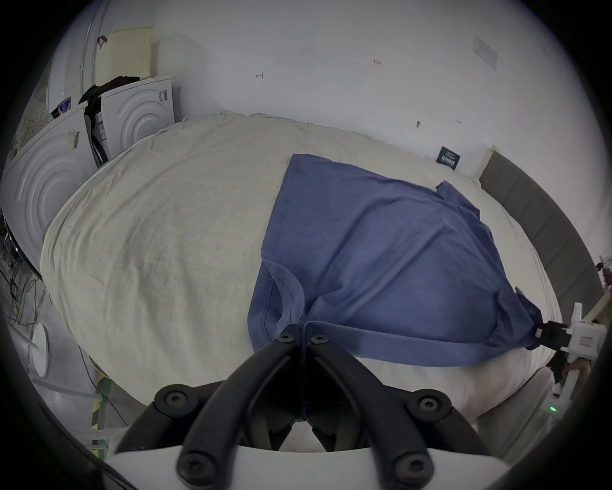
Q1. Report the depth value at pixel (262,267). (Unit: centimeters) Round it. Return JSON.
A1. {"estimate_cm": 21}

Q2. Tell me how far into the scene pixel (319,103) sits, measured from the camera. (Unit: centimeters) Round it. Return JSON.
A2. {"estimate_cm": 83}

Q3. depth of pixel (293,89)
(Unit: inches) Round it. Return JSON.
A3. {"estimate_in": 31}

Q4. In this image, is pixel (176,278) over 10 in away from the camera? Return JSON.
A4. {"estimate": false}

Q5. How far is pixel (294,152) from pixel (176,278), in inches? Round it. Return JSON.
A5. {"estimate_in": 17}

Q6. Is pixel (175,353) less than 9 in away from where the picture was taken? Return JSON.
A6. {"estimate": true}

